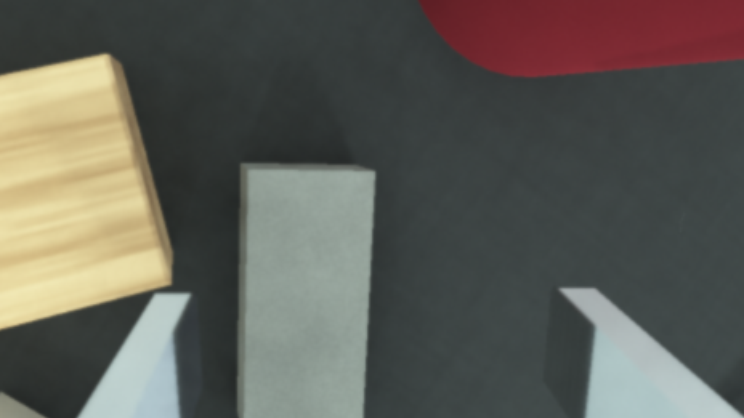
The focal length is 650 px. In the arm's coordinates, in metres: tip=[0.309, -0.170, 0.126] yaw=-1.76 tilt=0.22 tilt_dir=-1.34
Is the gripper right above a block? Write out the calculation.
Block: at (303, 298)
Going straight down, the gripper lands at: (327, 283)
Error right in the image ≈ -0.006 m
Error up in the image ≈ -0.003 m
Image right, in the arm's axes = (cos(yaw), sin(yaw)) = (cos(-1.76), sin(-1.76)) = (-0.188, -0.982)
Image up, in the arm's axes = (-sin(yaw), cos(yaw)) = (0.982, -0.188)
Move = error right × image right + error up × image up = -0.006 × (-0.188, -0.982) + (-0.003) × (0.982, -0.188) = (-0.002, 0.006) m
New position = tip + move = (0.309, -0.170) + (-0.002, 0.006) = (0.307, -0.164) m
Distance to move = √((-0.002)² + 0.006²) = 0.006 m
Lined up (within 0.02 m)? 0.006 < 0.02, so yes
